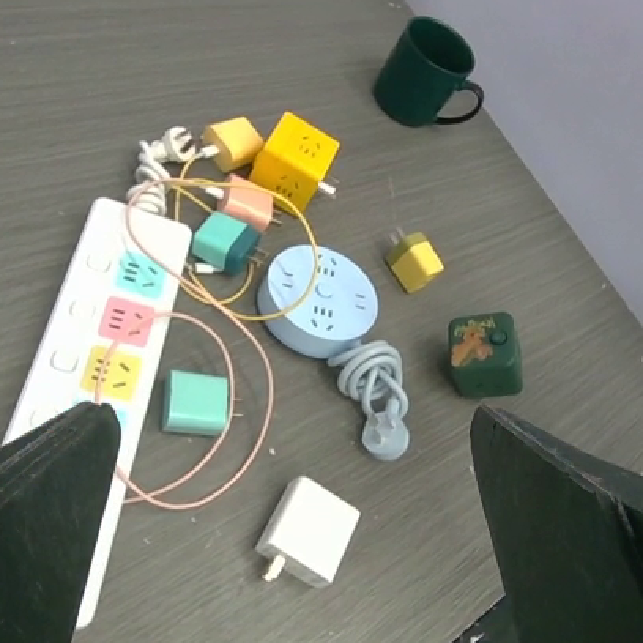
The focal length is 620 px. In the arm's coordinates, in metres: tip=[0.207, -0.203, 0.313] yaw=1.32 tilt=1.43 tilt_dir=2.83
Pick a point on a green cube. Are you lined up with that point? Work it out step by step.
Green cube: at (196, 408)
Going straight down, the gripper lands at: (113, 605)
Error right in the picture ≈ 0.034 m
Error up in the picture ≈ 0.128 m
Picture right, in the arm's axes = (cos(yaw), sin(yaw)) = (cos(1.32), sin(1.32)) = (0.248, 0.969)
Picture up, in the arm's axes = (-sin(yaw), cos(yaw)) = (-0.969, 0.248)
Move = error right · picture right + error up · picture up = 0.034 · (0.248, 0.969) + 0.128 · (-0.969, 0.248) = (-0.116, 0.065) m
Goal = tip + move = (0.207, -0.203) + (-0.116, 0.065) = (0.091, -0.138) m
Length of the move = √((-0.116)² + 0.065²) = 0.133 m
Lined up (within 0.02 m)? 0.133 ≥ 0.02, so no
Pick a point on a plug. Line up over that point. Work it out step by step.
Plug: at (311, 527)
Going straight down, the gripper lands at: (113, 605)
Error right in the picture ≈ 0.121 m
Error up in the picture ≈ 0.053 m
Picture right, in the arm's axes = (cos(yaw), sin(yaw)) = (cos(1.32), sin(1.32)) = (0.248, 0.969)
Picture up, in the arm's axes = (-sin(yaw), cos(yaw)) = (-0.969, 0.248)
Move = error right · picture right + error up · picture up = 0.121 · (0.248, 0.969) + 0.053 · (-0.969, 0.248) = (-0.021, 0.130) m
Goal = tip + move = (0.207, -0.203) + (-0.021, 0.130) = (0.186, -0.073) m
Length of the move = √((-0.021)² + 0.130²) = 0.132 m
Lined up to begin with (within 0.02 m)? 0.132 ≥ 0.02, so no
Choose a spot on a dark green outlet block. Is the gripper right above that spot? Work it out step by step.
Dark green outlet block: at (486, 360)
Going straight down, the gripper lands at: (113, 605)
Error right in the picture ≈ 0.268 m
Error up in the picture ≈ 0.199 m
Picture right, in the arm's axes = (cos(yaw), sin(yaw)) = (cos(1.32), sin(1.32)) = (0.248, 0.969)
Picture up, in the arm's axes = (-sin(yaw), cos(yaw)) = (-0.969, 0.248)
Move = error right · picture right + error up · picture up = 0.268 · (0.248, 0.969) + 0.199 · (-0.969, 0.248) = (-0.126, 0.309) m
Goal = tip + move = (0.207, -0.203) + (-0.126, 0.309) = (0.081, 0.106) m
Length of the move = √((-0.126)² + 0.309²) = 0.334 m
Lined up (within 0.02 m)? 0.334 ≥ 0.02, so no
